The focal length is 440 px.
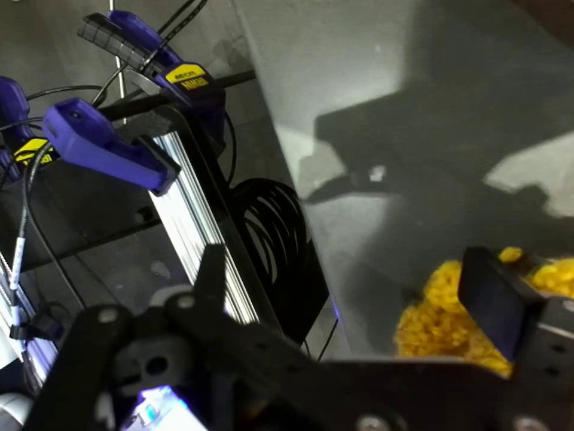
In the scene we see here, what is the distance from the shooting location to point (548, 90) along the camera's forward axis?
0.510 feet

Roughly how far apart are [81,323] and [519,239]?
161 millimetres

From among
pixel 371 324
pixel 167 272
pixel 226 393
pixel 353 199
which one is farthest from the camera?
pixel 167 272

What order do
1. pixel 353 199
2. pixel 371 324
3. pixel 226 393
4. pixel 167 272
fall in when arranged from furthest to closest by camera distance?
pixel 167 272, pixel 371 324, pixel 353 199, pixel 226 393

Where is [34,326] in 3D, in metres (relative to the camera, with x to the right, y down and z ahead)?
(-0.248, 0.109, 0.419)

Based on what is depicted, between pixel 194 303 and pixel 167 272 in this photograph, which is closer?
pixel 194 303

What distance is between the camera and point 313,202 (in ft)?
0.676

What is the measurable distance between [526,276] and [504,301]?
0.146ft

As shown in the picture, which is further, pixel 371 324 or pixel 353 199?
pixel 371 324

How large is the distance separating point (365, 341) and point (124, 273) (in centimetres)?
23.6

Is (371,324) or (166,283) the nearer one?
(371,324)

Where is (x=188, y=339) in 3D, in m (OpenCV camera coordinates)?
(-0.023, 0.029, 0.103)

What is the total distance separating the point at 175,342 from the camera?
10.7cm

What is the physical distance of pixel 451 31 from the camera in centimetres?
15.9

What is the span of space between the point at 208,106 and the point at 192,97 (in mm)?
15

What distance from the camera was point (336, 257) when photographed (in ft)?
0.697

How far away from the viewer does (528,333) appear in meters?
0.101

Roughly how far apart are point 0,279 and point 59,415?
43.3 centimetres

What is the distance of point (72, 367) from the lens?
87 mm

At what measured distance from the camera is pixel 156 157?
10.93 inches

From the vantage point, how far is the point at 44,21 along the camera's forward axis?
1300 mm

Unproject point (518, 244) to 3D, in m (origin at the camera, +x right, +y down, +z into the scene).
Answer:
(0.092, 0.012, 0.179)

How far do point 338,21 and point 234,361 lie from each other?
13.8 cm
